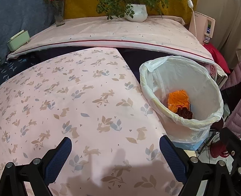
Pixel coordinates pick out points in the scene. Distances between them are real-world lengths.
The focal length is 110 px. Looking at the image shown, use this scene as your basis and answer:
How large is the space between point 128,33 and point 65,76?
1.065ft

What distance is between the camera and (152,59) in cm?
42.6

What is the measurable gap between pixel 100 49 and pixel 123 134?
35.7 cm

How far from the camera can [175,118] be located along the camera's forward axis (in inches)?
7.46

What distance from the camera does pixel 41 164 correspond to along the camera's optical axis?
2.25 inches

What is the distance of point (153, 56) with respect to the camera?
0.413m

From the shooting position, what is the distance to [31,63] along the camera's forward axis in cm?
59.8

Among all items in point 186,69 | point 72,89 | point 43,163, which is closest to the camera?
point 43,163

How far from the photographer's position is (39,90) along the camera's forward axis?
271 mm

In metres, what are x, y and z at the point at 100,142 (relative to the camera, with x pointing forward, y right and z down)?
(0.179, -0.033, 0.075)

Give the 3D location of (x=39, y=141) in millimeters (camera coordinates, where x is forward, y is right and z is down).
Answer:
(172, -162, 85)

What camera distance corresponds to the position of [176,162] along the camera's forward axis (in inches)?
2.79

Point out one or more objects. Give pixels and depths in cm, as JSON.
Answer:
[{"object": "pink tablecloth", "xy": [63, 102], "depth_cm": 23.8}]

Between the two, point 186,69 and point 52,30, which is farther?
point 52,30

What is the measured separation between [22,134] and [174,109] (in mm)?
484

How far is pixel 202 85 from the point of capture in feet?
1.012

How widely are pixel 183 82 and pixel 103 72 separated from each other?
289 millimetres

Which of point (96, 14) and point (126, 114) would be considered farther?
point (96, 14)
